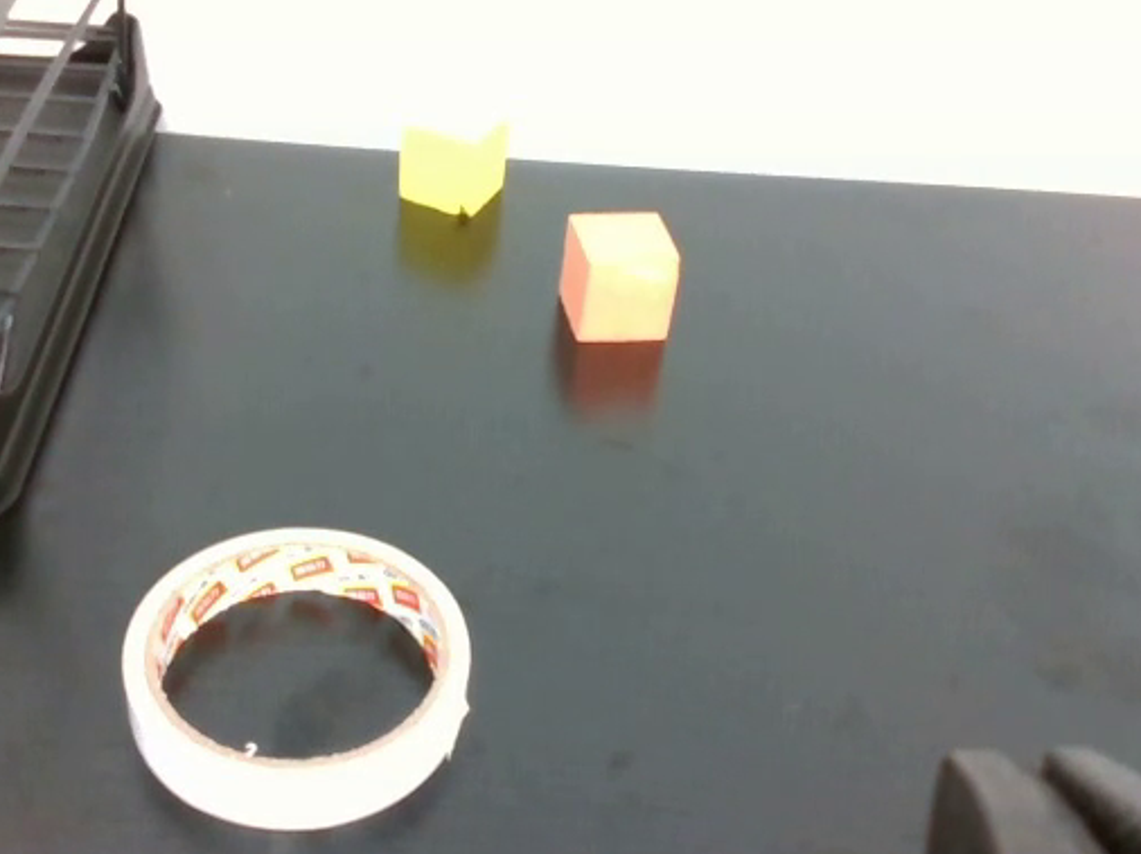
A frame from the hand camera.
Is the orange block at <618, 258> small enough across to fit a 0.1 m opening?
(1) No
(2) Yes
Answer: (2)
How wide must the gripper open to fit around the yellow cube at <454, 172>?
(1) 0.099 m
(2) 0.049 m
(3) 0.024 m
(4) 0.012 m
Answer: (2)
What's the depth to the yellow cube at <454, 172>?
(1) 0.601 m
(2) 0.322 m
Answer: (1)
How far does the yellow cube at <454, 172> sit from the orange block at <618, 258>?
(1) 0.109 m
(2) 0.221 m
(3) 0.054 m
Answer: (1)
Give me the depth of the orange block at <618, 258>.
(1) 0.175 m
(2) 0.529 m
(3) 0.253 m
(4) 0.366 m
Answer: (2)
